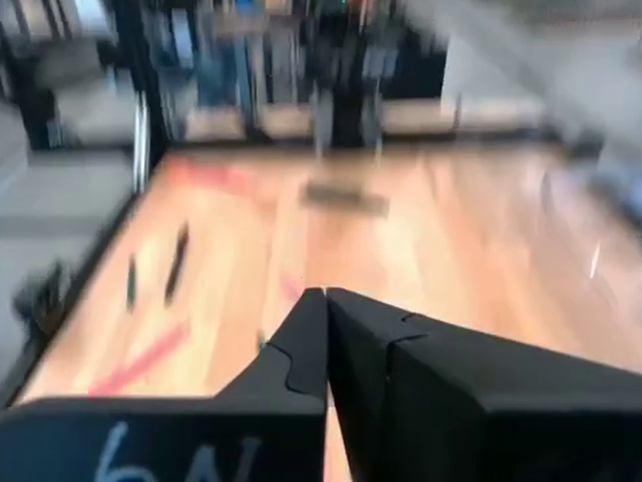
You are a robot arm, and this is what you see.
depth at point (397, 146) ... 80 centimetres
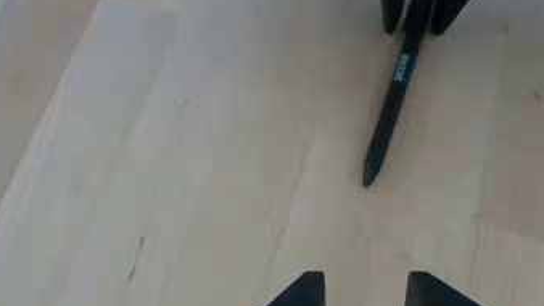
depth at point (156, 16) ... 32 centimetres
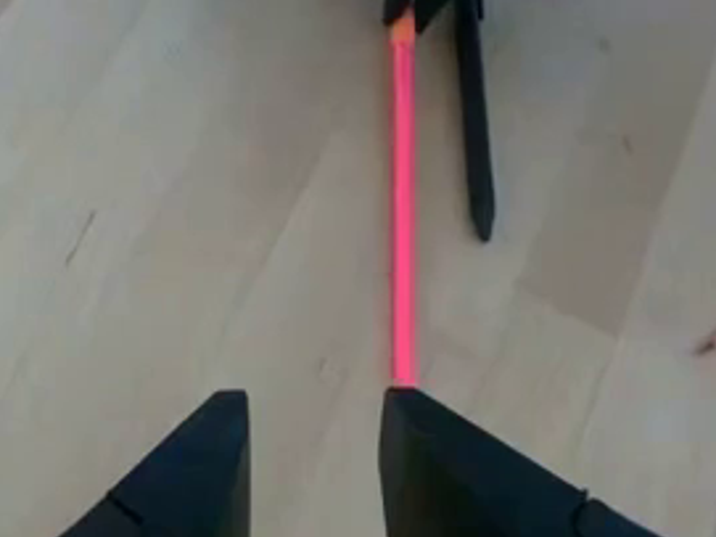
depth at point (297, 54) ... 36 centimetres
